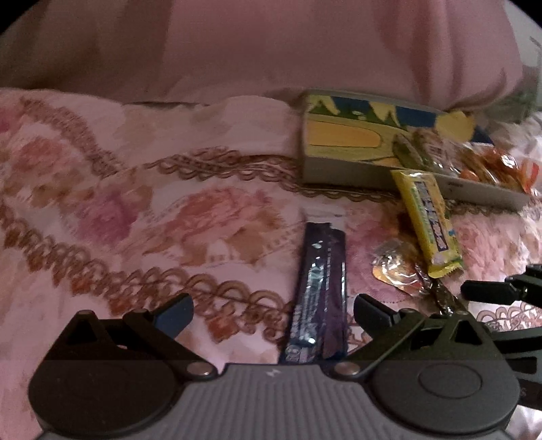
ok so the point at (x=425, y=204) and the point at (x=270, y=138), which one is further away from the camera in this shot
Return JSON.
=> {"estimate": "point at (x=270, y=138)"}
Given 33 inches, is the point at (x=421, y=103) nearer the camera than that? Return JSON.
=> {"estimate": true}
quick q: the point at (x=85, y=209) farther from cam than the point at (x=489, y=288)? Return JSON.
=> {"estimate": true}
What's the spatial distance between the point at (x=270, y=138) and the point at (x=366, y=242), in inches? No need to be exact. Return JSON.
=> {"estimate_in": 7}
